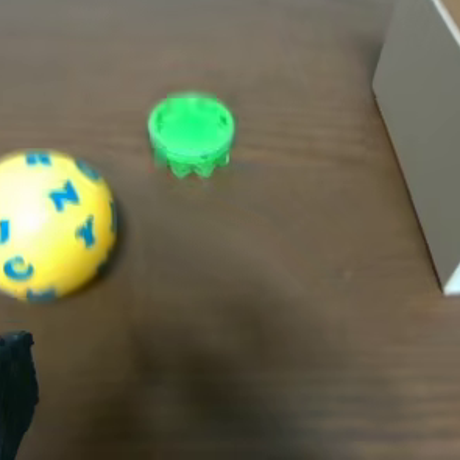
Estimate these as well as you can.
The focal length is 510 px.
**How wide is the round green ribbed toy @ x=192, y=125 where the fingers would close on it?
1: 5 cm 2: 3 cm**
1

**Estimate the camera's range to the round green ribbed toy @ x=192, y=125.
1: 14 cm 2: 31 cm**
2

